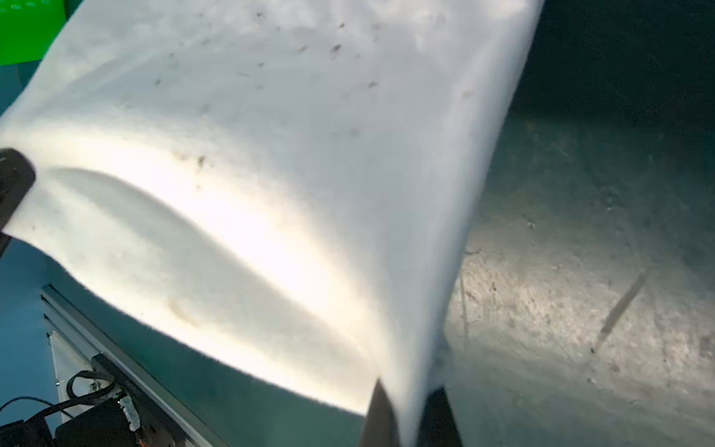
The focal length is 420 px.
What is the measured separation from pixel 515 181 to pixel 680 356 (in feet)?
0.259

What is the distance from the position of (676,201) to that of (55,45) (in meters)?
0.270

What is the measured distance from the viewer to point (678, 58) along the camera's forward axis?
119mm

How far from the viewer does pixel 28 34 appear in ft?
1.295

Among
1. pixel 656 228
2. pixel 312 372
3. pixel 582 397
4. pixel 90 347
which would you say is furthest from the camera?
pixel 90 347

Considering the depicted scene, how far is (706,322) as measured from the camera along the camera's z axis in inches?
5.28

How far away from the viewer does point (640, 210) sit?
13.8 centimetres

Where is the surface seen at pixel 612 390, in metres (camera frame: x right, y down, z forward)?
(0.098, 0.059, 0.160)

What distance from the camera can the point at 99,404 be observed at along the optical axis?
19.23 inches

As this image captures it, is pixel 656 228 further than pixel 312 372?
Yes

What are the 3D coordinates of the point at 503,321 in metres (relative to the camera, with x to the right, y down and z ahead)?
(0.064, 0.039, 0.182)

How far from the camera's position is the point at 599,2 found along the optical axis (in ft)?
0.421

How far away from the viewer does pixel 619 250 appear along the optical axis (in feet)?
0.476

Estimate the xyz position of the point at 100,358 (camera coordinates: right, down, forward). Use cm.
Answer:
(-29.3, 14.0, 52.7)

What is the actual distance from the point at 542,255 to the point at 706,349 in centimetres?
5.8

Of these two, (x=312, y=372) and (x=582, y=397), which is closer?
(x=312, y=372)

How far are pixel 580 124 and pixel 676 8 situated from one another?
44 mm

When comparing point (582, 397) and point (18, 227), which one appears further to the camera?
point (18, 227)

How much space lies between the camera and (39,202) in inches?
7.24

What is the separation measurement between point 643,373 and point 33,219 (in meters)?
0.246

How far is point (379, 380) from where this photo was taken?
9.1 cm

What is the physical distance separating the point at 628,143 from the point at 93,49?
231 millimetres

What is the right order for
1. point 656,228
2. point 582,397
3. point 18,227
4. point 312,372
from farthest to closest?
1. point 18,227
2. point 582,397
3. point 656,228
4. point 312,372
